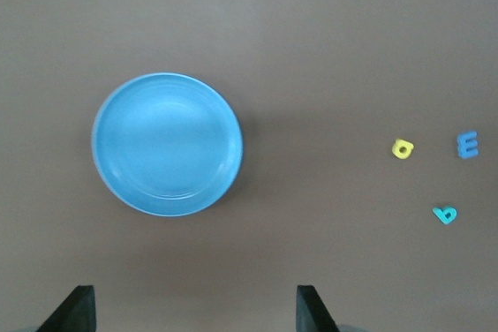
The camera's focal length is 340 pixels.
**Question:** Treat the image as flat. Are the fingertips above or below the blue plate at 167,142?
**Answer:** Below.

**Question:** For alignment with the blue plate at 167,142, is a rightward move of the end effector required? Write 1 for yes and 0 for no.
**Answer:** 0

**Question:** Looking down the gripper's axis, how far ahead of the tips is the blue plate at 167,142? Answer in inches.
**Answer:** Approximately 12.5 inches.

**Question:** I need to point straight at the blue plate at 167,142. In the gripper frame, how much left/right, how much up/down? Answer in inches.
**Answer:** 2.4 inches left, then 2.5 inches up.

